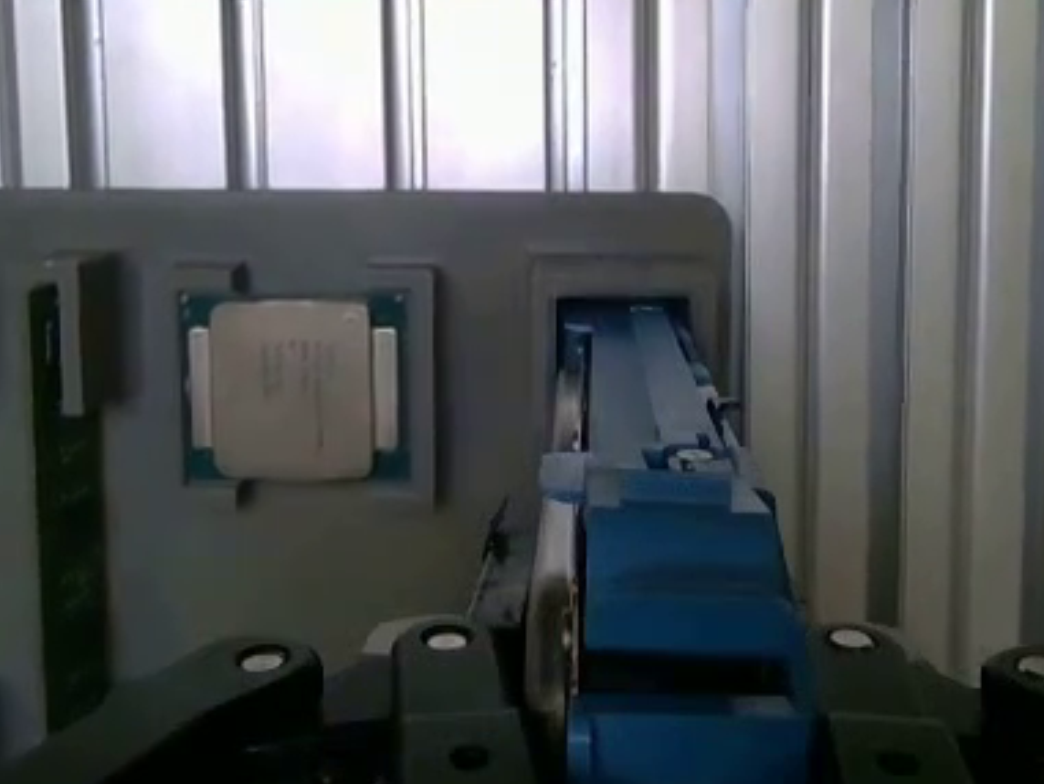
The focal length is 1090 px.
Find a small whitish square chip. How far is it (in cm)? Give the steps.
Pixel: (289, 363)
Edges: (290, 302), (290, 478)
Size in pixels = 478 − 302 = 176 px
True size ≈ 4.1 cm
Depth = focal length × true size ÷ size in pixels = 1090 × 4.1 ÷ 176 = 25.4 cm
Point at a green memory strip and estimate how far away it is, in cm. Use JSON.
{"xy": [64, 439], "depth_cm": 24.7}
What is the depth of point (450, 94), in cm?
26.5
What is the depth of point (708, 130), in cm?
26.6
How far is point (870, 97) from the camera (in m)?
0.265
